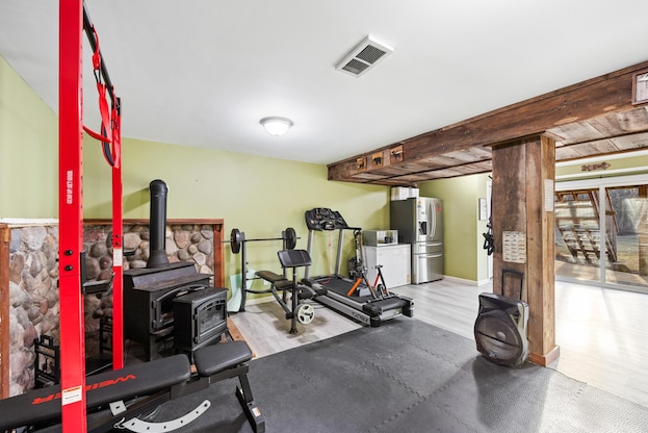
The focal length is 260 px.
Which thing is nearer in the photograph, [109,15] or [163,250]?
[109,15]

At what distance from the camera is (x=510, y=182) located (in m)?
2.75

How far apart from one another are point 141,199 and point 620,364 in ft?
19.2

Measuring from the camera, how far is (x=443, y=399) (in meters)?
2.14

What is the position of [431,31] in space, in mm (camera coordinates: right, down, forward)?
(652, -1120, 1595)

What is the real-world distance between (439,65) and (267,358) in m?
3.11

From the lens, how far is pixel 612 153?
309 centimetres

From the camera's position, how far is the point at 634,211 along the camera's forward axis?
5.08 m

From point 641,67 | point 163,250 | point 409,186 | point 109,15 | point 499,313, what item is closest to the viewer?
point 109,15

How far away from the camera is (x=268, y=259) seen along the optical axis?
4778mm

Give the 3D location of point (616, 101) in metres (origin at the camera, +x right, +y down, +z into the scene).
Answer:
(2.22, -0.87, 1.98)

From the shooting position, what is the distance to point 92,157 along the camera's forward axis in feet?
11.2

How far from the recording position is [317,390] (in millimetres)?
2261

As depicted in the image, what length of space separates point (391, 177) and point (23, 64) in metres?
4.77

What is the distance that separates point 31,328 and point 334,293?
3359 mm

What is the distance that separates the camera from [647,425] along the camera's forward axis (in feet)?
6.00

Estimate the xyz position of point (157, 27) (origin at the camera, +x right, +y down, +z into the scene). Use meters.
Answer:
(-0.98, -1.12, 1.57)

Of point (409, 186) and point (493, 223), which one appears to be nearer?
point (493, 223)

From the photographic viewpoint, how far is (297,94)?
2417 millimetres

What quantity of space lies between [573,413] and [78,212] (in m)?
3.30

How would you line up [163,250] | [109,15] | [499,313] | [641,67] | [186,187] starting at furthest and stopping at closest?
[186,187] > [163,250] > [499,313] > [641,67] > [109,15]

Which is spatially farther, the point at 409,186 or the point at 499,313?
the point at 409,186

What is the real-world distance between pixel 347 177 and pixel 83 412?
454 centimetres
